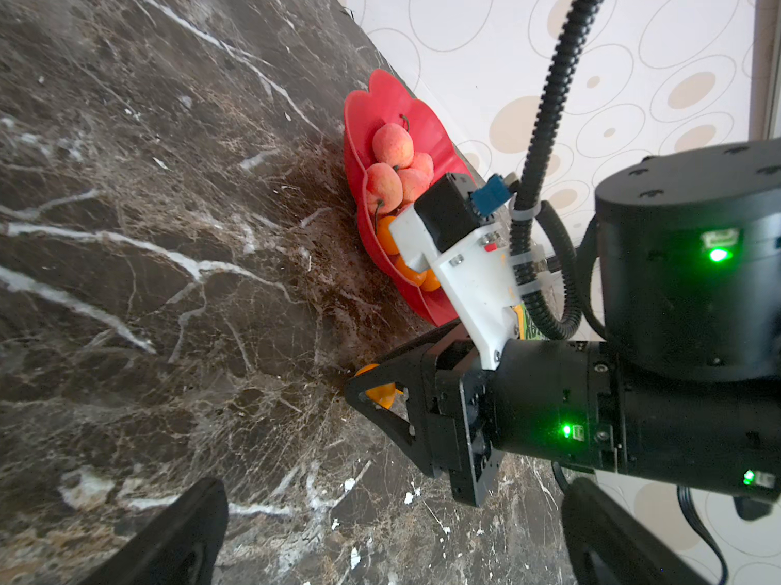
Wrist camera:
What offset, measured in the gripper's frame, separates the fingertips from the bowl at (364, 114) in cm? Roughly is fine.
Answer: Left 2 cm, up 9 cm, forward 27 cm.
